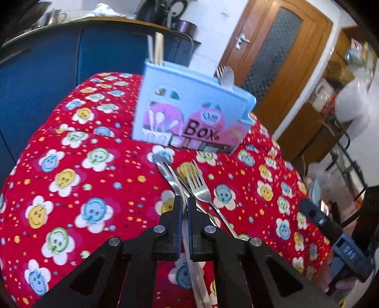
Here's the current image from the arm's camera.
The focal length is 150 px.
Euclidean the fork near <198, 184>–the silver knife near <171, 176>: 3.6 cm.
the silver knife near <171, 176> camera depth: 17.8 cm.
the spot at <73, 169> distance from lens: 13.9 cm.
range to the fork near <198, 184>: 18.8 cm.
